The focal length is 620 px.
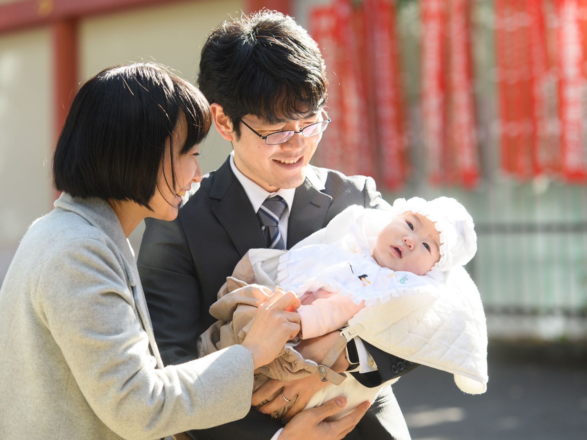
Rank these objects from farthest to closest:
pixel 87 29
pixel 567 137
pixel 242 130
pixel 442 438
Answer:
pixel 87 29
pixel 567 137
pixel 442 438
pixel 242 130

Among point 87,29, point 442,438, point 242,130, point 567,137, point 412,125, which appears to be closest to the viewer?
point 242,130

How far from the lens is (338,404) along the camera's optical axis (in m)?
1.74

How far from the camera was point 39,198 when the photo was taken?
8296 mm

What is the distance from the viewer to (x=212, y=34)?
1946mm

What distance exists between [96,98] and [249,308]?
670 mm

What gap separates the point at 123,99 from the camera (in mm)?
1361

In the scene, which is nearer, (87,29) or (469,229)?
(469,229)

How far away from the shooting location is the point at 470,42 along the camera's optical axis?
5.85 metres

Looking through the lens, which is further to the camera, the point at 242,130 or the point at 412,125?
the point at 412,125

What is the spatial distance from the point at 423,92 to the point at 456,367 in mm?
4617

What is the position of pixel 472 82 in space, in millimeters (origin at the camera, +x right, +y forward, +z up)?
(1693, 5876, 1305)

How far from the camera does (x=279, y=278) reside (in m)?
1.85

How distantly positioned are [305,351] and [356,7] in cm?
525

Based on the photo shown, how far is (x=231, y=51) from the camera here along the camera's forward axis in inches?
72.6

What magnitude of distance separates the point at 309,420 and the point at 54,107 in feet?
23.7

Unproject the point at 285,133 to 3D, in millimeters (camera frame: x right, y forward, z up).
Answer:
(-24, 1812, 253)

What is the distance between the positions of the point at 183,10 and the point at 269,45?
19.6ft

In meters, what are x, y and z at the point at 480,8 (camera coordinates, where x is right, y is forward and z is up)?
(1.79, 5.91, 2.02)

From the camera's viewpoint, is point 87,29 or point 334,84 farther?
point 87,29

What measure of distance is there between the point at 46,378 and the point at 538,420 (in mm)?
3978

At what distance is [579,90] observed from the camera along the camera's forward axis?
17.2 feet

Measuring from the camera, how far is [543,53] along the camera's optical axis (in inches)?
211
